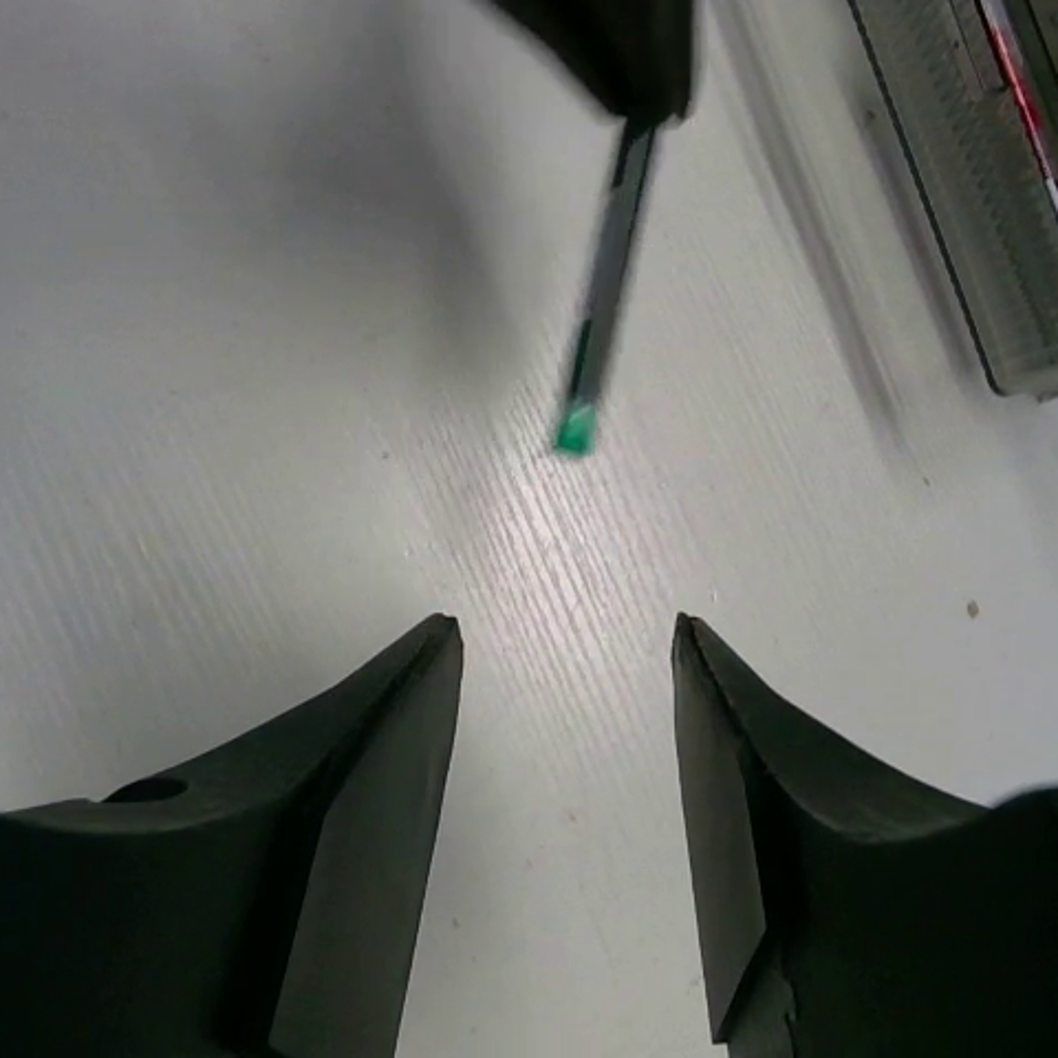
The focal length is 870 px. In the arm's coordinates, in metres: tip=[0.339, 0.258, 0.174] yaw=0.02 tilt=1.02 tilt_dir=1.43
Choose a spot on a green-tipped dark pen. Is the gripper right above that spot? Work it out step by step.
Green-tipped dark pen: pixel (638, 137)
Where the gripper would land: (472, 637)
Error right in the image: about 0.022 m
Error up in the image: about 0.116 m
Image right, in the arm's axes = (cos(yaw), sin(yaw)) = (cos(0.02), sin(0.02)) = (1.000, 0.020)
Image up, in the arm's axes = (-sin(yaw), cos(yaw)) = (-0.020, 1.000)
Move = error right * image right + error up * image up = 0.022 * (1.000, 0.020) + 0.116 * (-0.020, 1.000) = (0.020, 0.116) m
Goal = tip + move = (0.339, 0.258) + (0.020, 0.116) = (0.359, 0.374) m
Distance to move = sqrt(0.020^2 + 0.116^2) = 0.118 m
Lined up (within 0.02 m)? 0.118 >= 0.02, so no
